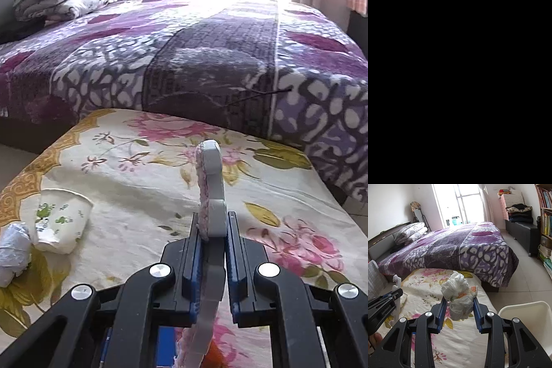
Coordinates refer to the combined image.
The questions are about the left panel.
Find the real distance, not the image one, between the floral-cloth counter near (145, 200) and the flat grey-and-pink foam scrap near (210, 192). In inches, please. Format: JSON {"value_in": 9.6}
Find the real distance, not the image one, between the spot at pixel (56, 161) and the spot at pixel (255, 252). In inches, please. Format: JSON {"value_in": 16.4}
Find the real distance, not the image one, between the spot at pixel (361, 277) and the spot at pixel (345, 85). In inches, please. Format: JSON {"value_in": 13.7}
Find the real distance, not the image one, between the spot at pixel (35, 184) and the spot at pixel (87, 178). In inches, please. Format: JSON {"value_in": 4.3}
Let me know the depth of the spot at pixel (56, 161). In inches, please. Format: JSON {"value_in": 16.3}
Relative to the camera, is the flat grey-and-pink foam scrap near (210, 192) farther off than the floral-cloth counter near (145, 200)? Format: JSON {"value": false}
